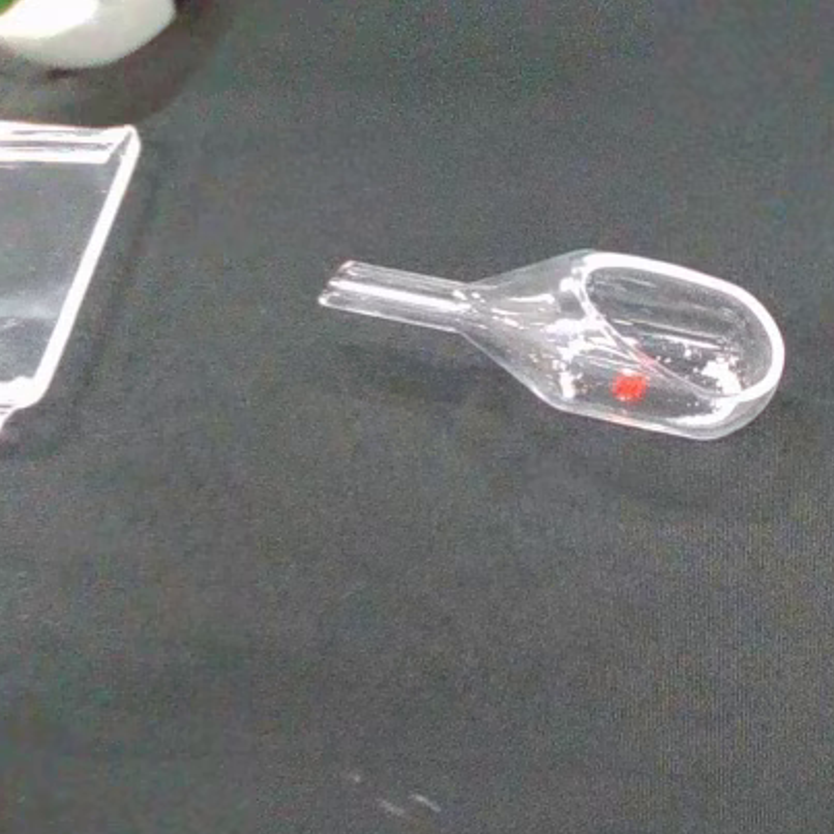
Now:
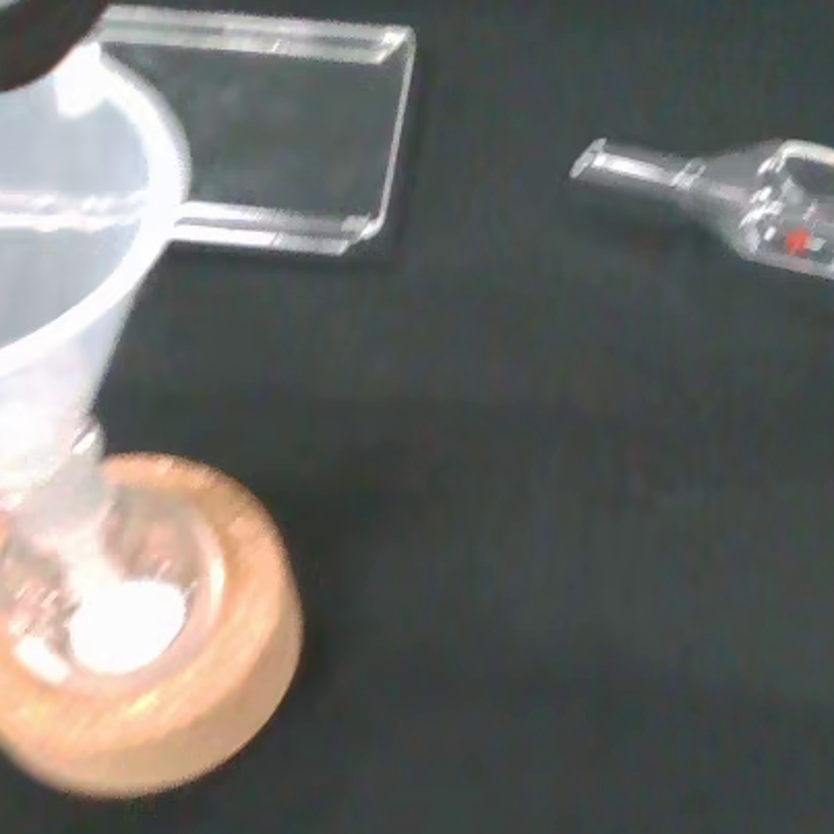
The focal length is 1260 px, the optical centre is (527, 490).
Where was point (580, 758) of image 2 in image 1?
out of view
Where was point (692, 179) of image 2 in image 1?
[472, 307]
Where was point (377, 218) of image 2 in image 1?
[40, 380]
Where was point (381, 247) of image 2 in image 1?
[46, 417]
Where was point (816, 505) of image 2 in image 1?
[624, 807]
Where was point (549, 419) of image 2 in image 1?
[237, 675]
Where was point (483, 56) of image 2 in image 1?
[234, 149]
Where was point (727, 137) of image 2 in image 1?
[547, 240]
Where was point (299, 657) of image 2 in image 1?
out of view
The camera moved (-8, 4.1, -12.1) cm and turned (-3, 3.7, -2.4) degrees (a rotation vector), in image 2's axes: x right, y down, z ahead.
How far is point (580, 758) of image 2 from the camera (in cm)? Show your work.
Same point in image 1: out of view, so can't triangulate
Depth by eye: about 31.2 cm
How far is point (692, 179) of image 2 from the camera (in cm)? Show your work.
Same point in image 1: (472, 307)
Lens distortion: small
Without the rotation = (472, 307) rotated by (3, -3.7, 2.4) degrees = (398, 234)
Parallax in x = 398 - 692 = -294 px
Pixels from centre = 398 - 527 = -129 px
Depth = (focal length * move right - pixels from centre * move ahead) / parallax = (1260 * (-8) - (-129) * (-12.1)) / (-294) = (-10080 - 1560.9) / (-294) = -11640.9 / (-294) = 39.6 cm
